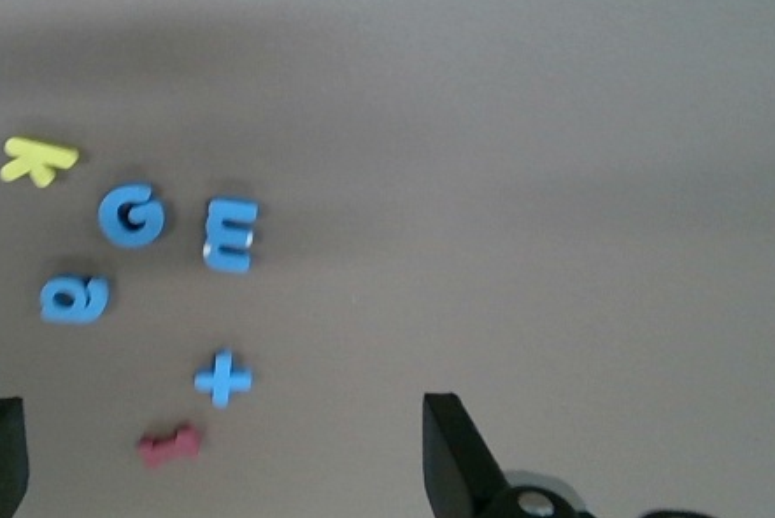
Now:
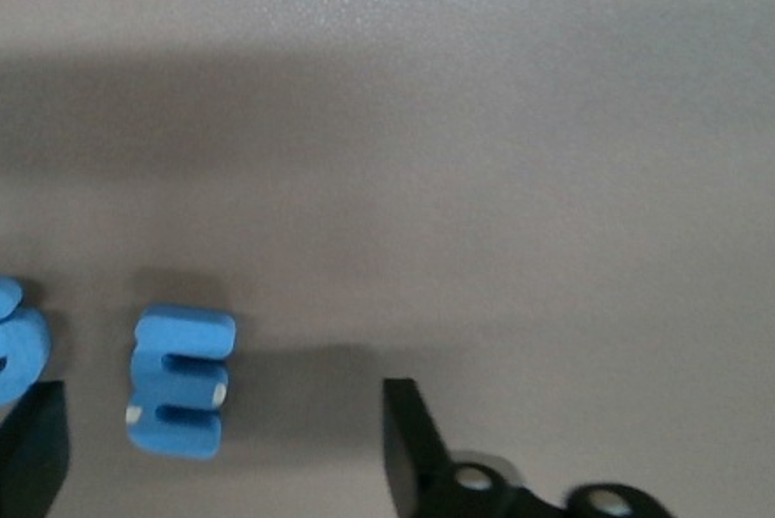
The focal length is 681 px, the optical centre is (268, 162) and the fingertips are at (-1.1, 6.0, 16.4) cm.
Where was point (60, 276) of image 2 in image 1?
[171, 181]
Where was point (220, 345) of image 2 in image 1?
[249, 216]
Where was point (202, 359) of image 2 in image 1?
[240, 223]
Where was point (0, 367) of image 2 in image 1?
[142, 226]
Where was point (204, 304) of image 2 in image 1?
[242, 195]
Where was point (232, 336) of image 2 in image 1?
[256, 211]
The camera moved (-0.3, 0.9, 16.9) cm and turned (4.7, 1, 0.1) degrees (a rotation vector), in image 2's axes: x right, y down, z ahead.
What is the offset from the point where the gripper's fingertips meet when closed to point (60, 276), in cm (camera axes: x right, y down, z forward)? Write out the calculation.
Match in image 1: (171, 181)
Lens distortion: small
With the camera's turn undone = (171, 181) rotated by (-4.7, -1, -0.1) degrees = (158, 237)
Shift in x = 158 - 60 = 98 px
Pixels from centre = 158 - 268 = -110 px
Depth = (focal length * move right - pixels from centre * move ahead) / shift = (681 * (-0.3) - (-110) * 16.9) / 98 = (-204.3 - (-1859)) / 98 = 1654.7 / 98 = 16.9 cm
Right of the camera = (x - centre x) * depth / focal length = (60 - 268) * 16.9 / 681 = -5.2 cm
Down from the camera = (y - centre y) * depth / focal length = (276 - 162) * 16.9 / 681 = 2.8 cm
From the fingertips = (right, down, depth) - fingertips = (-5.2, 2.8, 16.9) - (-1.1, 6.0, 16.4) = (-4.1, -3.2, 0.5) cm
Is that point where the fingertips would close? no
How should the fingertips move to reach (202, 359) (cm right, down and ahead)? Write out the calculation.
Match in image 1: (240, 223)
Lens distortion: small
With the camera's turn undone = (240, 223) rotated by (-4.7, -1, -0.1) degrees = (228, 280)
Shift in y = 280 - 359 = -79 px
Pixels from centre = 280 - 162 = 118 px
Depth = (focal length * move down - pixels from centre * move ahead) / shift = (681 * 0.9 - 118 * 16.9) / (-79) = (612.9 - 1994.2) / (-79) = -1381.3 / (-79) = 17.5 cm
Right of the camera = (x - centre x) * depth / focal length = (202 - 268) * 17.5 / 681 = -1.7 cm
Down from the camera = (y - centre y) * depth / focal length = (359 - 162) * 17.5 / 681 = 5.1 cm
From the fingertips = (right, down, depth) - fingertips = (-1.7, 5.1, 17.5) - (-1.1, 6.0, 16.4) = (-0.6, -0.9, 1.1) cm
Is that point where the fingertips would close? maybe
